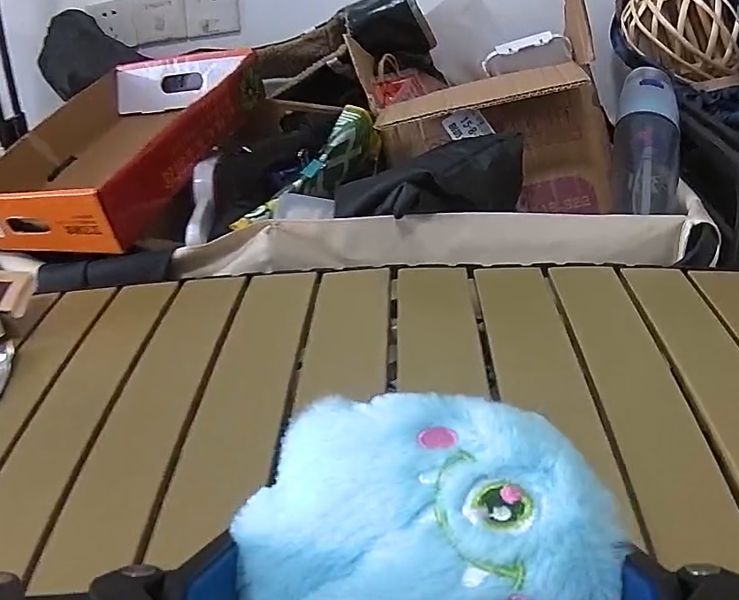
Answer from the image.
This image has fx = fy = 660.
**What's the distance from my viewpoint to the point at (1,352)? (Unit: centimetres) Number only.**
46.2

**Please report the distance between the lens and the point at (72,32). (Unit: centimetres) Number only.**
91.1

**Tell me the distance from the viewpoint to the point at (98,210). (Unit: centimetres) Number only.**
55.9

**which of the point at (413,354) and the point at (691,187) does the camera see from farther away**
point at (691,187)

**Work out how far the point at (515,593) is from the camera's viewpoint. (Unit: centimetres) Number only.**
10.6

